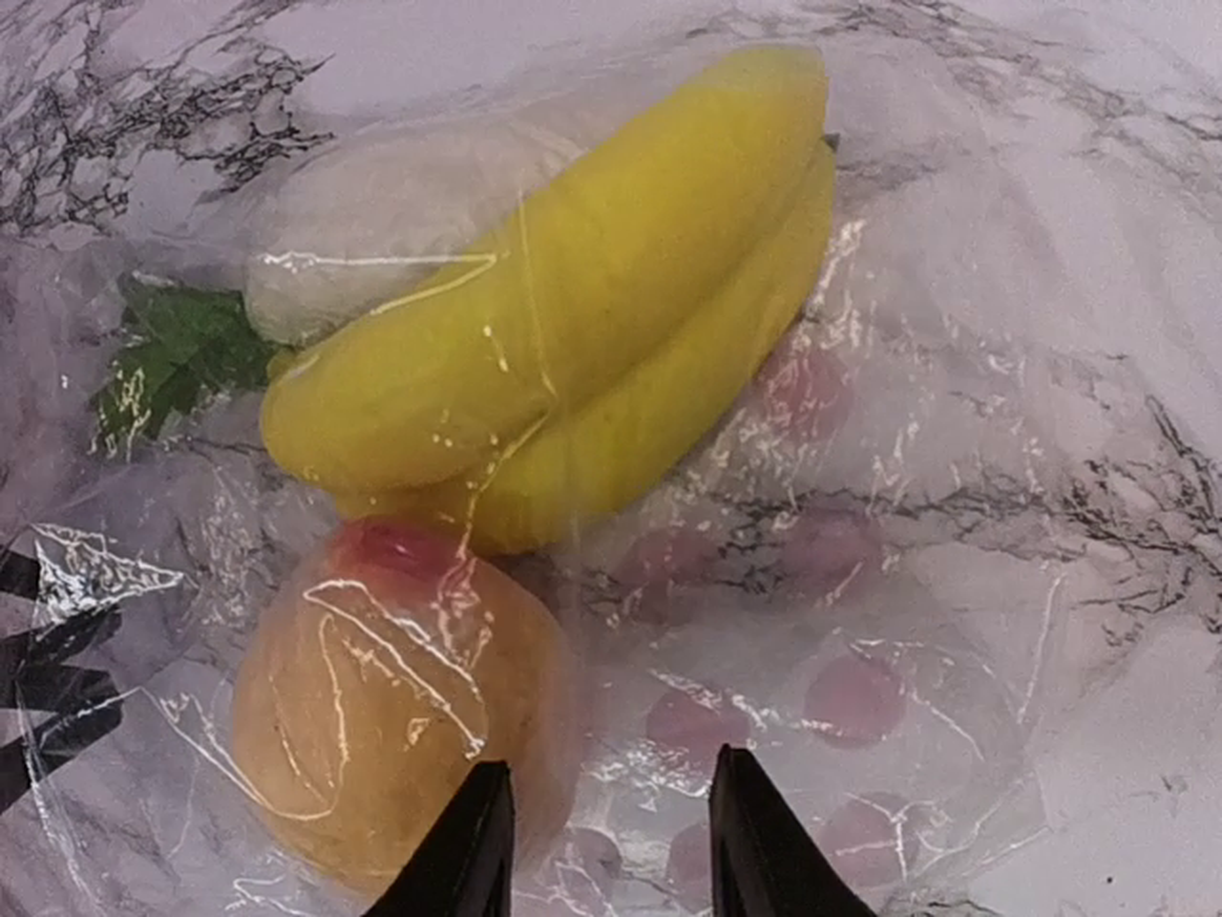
* **estimated width of the banana near [592, 276]:** 3.4 cm
* **depth to the banana near [592, 276]:** 10.5 cm
